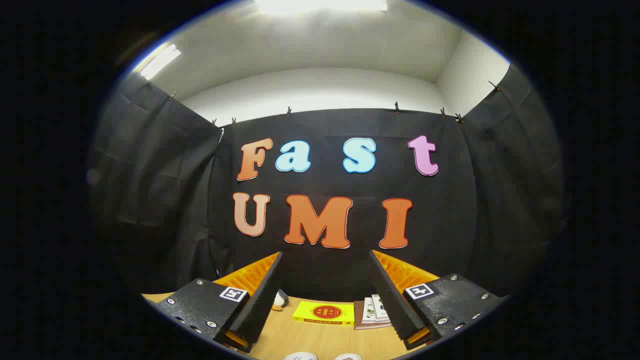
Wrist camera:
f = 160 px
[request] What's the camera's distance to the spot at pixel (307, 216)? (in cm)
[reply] I'd estimate 89.6 centimetres.
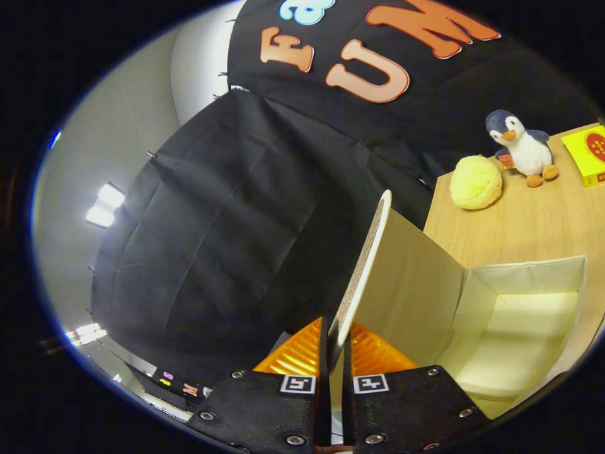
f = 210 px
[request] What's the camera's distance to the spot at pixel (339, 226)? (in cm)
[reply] I'd estimate 99.0 centimetres.
